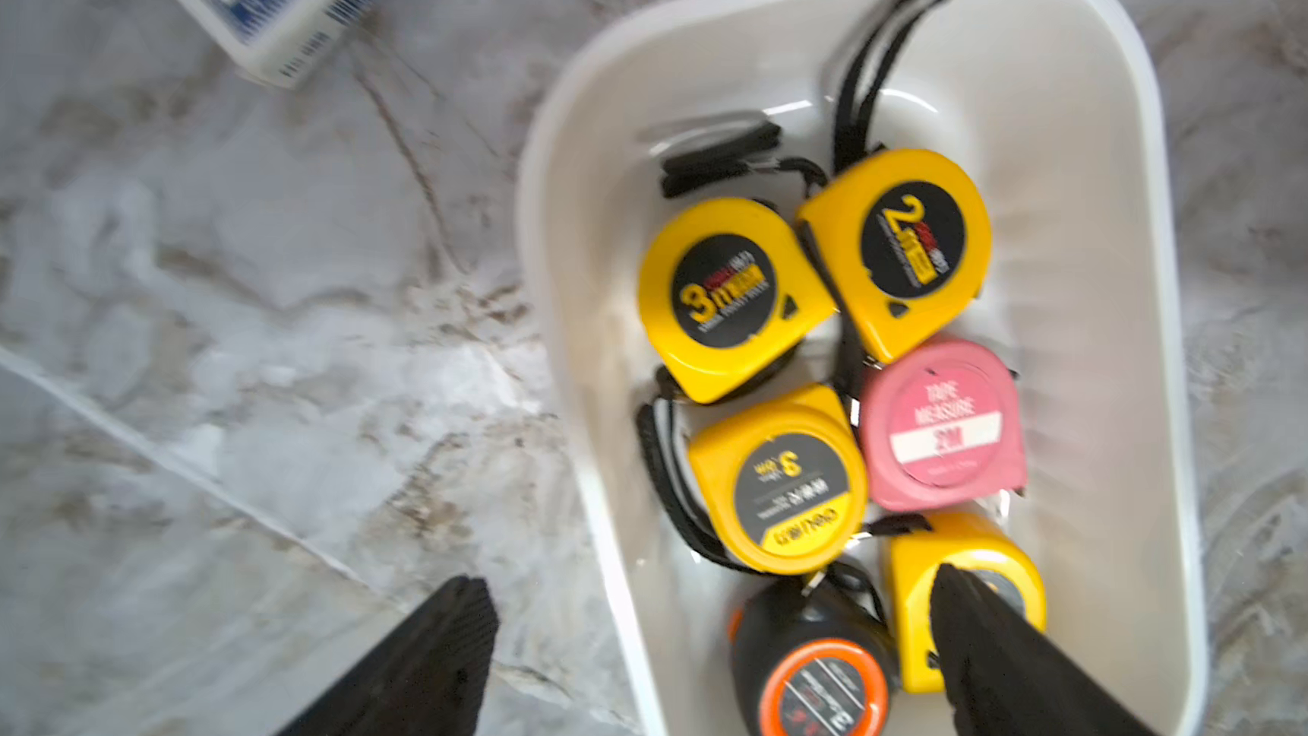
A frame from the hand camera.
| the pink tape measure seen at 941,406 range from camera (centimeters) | 18.3 |
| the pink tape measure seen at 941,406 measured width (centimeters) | 5.8 |
